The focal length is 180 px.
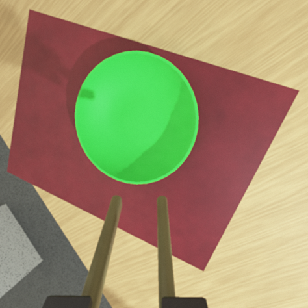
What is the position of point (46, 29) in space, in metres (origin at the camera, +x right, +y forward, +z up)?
(-0.173, 0.294, 0.200)

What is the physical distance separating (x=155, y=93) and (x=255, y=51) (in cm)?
13.6

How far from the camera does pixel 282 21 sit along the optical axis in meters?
0.22

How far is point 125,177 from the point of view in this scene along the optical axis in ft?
0.87

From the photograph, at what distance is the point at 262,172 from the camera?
0.25 m

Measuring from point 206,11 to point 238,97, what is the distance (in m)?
0.12

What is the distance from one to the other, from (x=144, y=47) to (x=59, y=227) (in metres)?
1.61

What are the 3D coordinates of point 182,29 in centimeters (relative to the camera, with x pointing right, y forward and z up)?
(3.9, 24.6, 16.7)

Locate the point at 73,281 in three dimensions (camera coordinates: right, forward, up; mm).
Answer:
(-677, 1550, -1068)

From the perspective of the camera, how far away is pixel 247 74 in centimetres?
23.7

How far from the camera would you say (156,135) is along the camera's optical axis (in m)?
0.28

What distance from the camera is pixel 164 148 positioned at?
27.2 centimetres

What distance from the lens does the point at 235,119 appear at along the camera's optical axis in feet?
0.82

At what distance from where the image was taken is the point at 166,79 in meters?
0.24

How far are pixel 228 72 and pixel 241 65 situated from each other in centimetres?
1.7

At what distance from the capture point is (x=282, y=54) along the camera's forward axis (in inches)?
8.80
